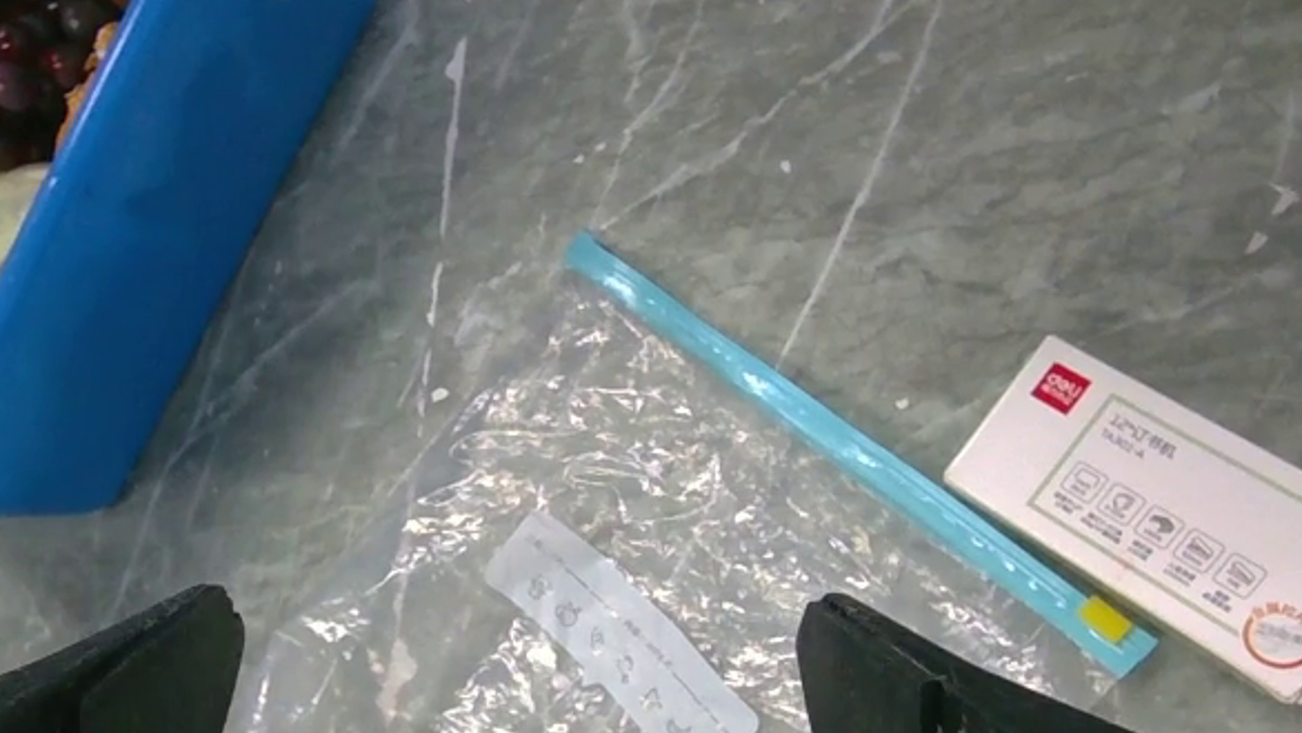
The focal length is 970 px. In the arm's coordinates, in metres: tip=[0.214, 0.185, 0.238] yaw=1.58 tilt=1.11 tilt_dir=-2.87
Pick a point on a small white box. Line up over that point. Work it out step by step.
Small white box: at (1194, 514)
Going straight down, the gripper lands at: (834, 646)
Gap right in the image ≈ 0.111 m
Gap up in the image ≈ 0.035 m
Image right, in the arm's axes = (cos(yaw), sin(yaw)) = (cos(1.58), sin(1.58)) = (-0.009, 1.000)
Image up, in the arm's axes = (-sin(yaw), cos(yaw)) = (-1.000, -0.009)
Move = gap right × image right + gap up × image up = 0.111 × (-0.009, 1.000) + 0.035 × (-1.000, -0.009) = (-0.036, 0.111) m
New position = tip + move = (0.214, 0.185) + (-0.036, 0.111) = (0.178, 0.296) m
Distance to move = √((-0.036)² + 0.111²) = 0.117 m
Lined up to begin with (within 0.02 m)? 0.117 ≥ 0.02, so no
